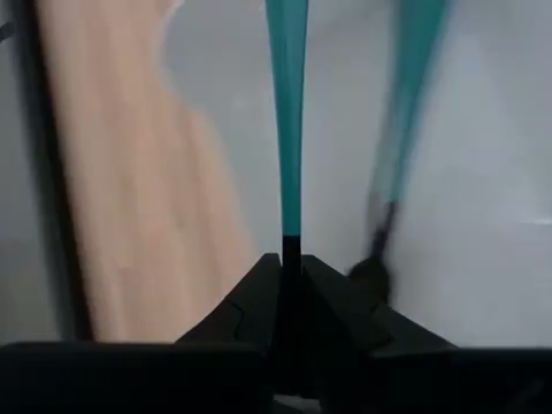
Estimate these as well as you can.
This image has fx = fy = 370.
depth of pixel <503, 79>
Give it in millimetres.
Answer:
167 mm, roughly.
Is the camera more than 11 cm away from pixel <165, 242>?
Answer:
yes
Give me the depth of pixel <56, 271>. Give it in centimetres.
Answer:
Around 29 cm.
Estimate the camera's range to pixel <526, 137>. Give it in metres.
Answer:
Roughly 0.16 m.
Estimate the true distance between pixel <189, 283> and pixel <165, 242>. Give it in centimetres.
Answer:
They're about 3 cm apart.
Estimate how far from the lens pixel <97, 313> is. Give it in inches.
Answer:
The camera is 11 in from pixel <97, 313>.
